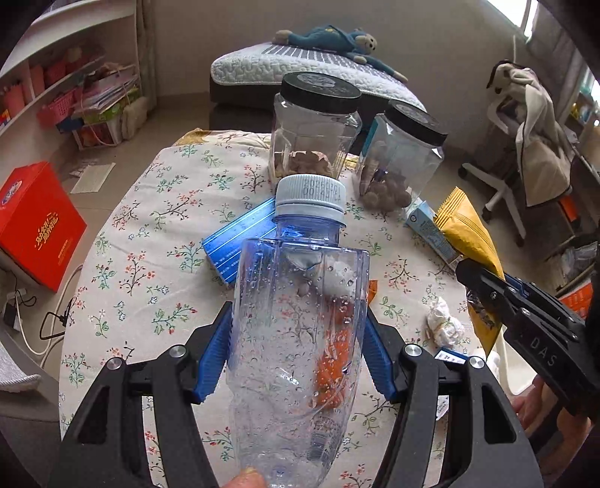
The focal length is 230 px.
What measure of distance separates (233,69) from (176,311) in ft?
1.780

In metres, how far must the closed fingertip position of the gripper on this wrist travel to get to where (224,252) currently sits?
0.117

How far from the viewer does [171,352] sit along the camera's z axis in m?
0.070

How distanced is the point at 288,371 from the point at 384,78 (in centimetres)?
67.6

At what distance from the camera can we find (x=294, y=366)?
0.078m

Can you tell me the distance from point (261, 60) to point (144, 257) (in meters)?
0.507

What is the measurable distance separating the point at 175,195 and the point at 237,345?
0.947ft

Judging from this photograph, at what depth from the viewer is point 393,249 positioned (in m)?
0.307

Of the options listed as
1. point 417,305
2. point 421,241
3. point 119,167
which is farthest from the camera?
point 119,167

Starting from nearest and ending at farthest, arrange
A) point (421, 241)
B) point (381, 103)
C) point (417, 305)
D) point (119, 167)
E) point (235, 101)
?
point (417, 305) → point (421, 241) → point (381, 103) → point (235, 101) → point (119, 167)

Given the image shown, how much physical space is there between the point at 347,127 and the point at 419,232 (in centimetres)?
19.5

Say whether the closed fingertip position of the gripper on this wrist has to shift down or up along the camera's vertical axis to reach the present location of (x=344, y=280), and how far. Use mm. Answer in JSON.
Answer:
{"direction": "up", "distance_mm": 23}

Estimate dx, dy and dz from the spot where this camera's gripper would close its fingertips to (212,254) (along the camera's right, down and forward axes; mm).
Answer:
(-81, -29, 85)

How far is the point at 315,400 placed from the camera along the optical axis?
0.076 metres

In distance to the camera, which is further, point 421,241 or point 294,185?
point 421,241

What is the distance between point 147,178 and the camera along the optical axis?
31.7 cm

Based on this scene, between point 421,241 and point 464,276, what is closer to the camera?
point 464,276

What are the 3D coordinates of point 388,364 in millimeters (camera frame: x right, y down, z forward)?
(33, 41, 70)

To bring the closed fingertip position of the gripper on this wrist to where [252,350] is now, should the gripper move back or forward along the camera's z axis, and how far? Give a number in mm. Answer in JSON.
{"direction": "back", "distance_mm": 48}

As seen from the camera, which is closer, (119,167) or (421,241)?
(421,241)

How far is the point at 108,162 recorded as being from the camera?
69.9 centimetres

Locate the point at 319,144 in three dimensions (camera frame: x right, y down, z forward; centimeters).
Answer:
(2.8, -11.9, 24.4)

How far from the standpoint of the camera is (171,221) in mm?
275

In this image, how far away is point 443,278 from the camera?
0.963 feet

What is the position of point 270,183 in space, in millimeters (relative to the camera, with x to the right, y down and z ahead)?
(-36, -96, 332)

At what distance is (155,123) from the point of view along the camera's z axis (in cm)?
87.7

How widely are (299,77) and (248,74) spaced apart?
0.322 m
